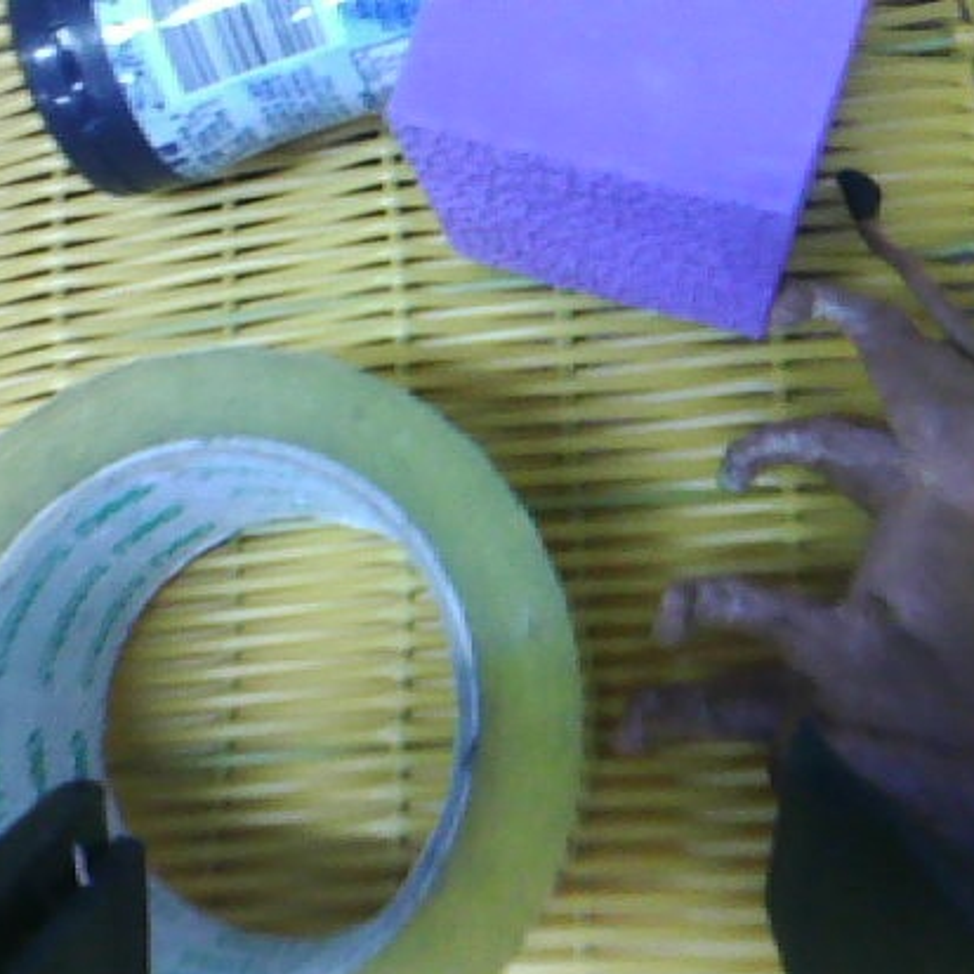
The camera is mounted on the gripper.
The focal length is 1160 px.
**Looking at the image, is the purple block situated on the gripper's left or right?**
right

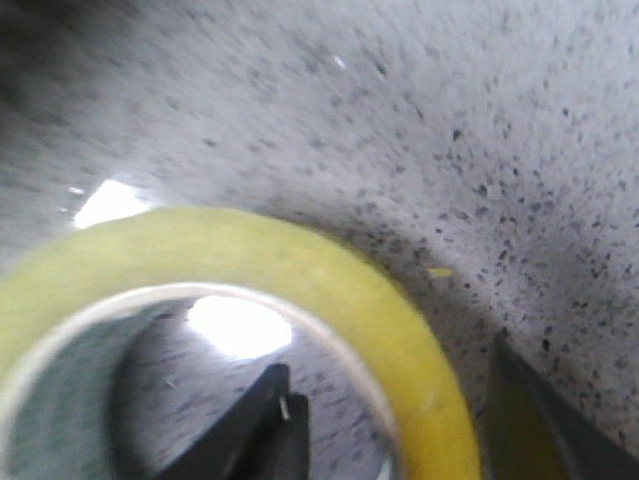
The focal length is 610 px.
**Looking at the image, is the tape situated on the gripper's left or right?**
left

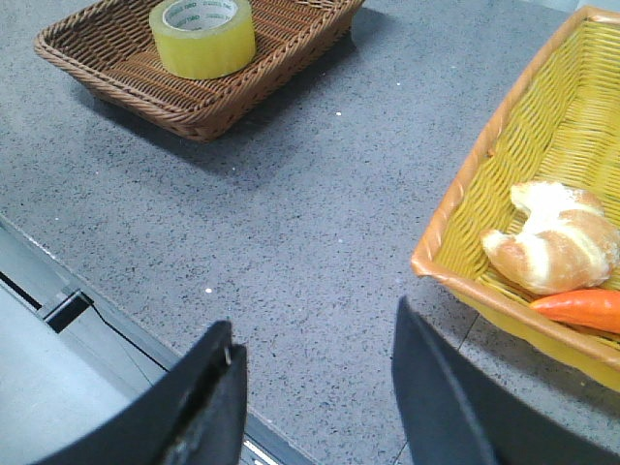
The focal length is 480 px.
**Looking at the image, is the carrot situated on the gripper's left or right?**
right

